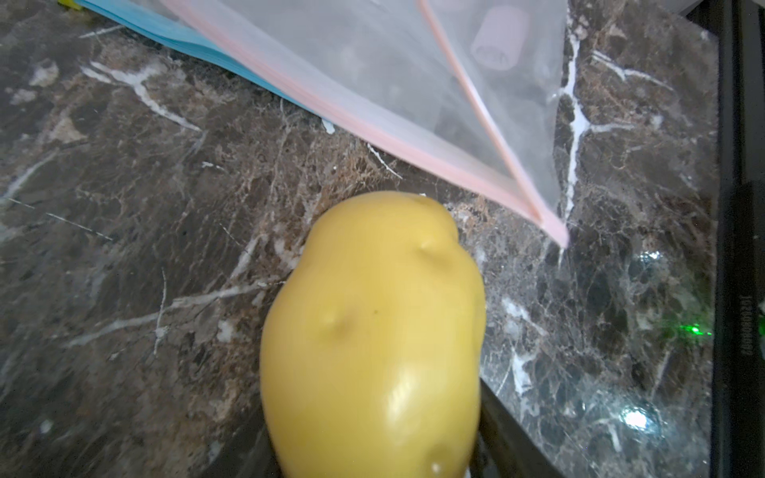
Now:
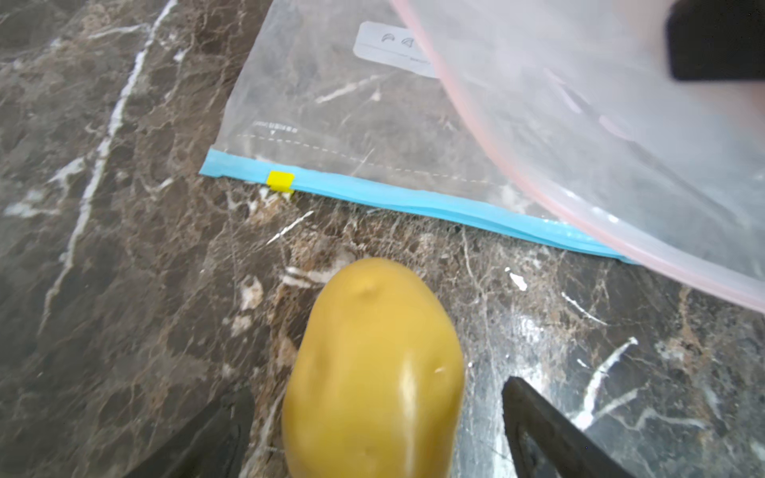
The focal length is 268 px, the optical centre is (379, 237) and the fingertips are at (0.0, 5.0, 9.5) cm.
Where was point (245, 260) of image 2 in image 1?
[49, 46]
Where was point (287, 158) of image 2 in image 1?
out of view
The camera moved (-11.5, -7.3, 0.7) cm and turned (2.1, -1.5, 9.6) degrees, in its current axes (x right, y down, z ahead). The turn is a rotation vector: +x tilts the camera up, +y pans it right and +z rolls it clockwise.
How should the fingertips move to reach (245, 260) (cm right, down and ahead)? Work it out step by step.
Match in image 1: (49, 46)
Lens distortion: small
With the camera's turn undone = (49, 46) rotated by (-2.1, 1.5, -9.6) degrees = (48, 120)
Parallax in x = 48 - 245 = -197 px
Pixels from centre = 48 - 379 = -331 px
Depth = (focal length · move right - pixels from centre · move ahead) / parallax = (268 · (-11.5) - (-331) · 0.7) / (-197) = (-3082 - (-231.7)) / (-197) = -2850.3 / (-197) = 14.5 cm
Right of the camera = (x - centre x) · depth / focal length = (245 - 379) · 14.5 / 268 = -7.2 cm
Down from the camera = (y - centre y) · depth / focal length = (260 - 237) · 14.5 / 268 = 1.2 cm
From the fingertips = (right, down, depth) - fingertips = (-7.2, 1.2, 14.5) - (0.0, 5.0, 9.5) = (-7.2, -3.8, 5.0) cm
Would the fingertips close on that exact spot? no
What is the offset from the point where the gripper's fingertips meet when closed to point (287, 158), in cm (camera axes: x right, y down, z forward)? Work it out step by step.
Match in image 1: out of view, so can't triangulate
Depth ≈ 16.4 cm
Right of the camera ≈ -5.6 cm
Down from the camera ≈ -4.5 cm
From the fingertips = (right, down, depth) - fingertips = (-5.6, -4.5, 16.4) - (0.0, 5.0, 9.5) = (-5.6, -9.5, 6.9) cm
Would the fingertips close on that exact spot? no
